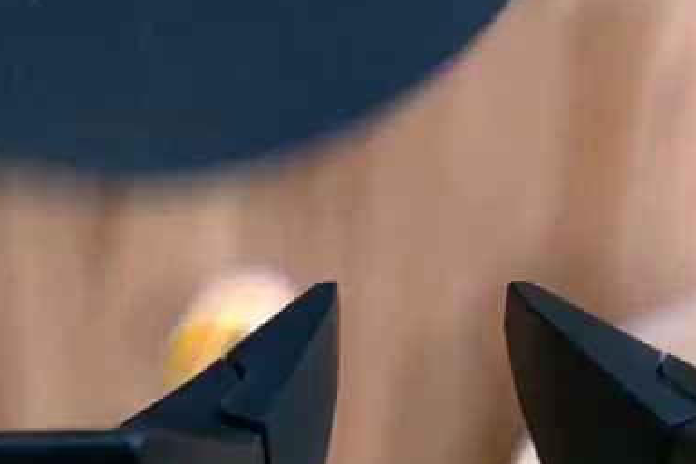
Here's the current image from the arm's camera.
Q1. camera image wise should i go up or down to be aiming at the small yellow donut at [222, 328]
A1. down

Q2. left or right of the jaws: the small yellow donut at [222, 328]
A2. left

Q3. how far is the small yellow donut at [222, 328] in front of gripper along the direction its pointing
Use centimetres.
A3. 10.6

